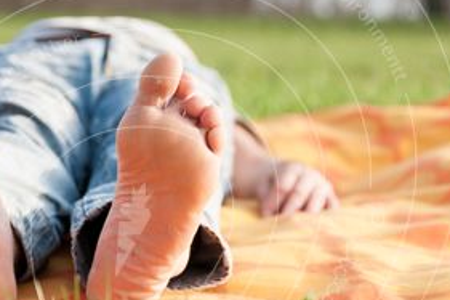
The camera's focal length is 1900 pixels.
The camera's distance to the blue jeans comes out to 2.72 m.
